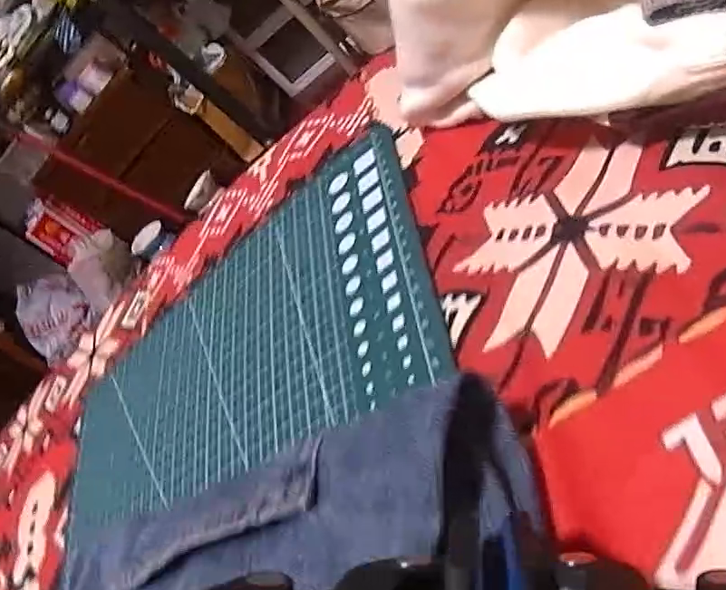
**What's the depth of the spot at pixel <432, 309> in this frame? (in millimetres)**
The camera is 251 millimetres from the spot at pixel <432, 309>.

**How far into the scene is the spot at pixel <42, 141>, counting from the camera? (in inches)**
I'd say 69.5 inches.

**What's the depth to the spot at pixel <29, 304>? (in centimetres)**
Close to 215.5 centimetres.

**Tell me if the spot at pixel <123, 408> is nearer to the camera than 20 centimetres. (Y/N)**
N

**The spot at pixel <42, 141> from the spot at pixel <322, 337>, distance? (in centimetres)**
Around 180.1 centimetres.

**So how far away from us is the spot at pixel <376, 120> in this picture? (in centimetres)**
It's 38.0 centimetres away.

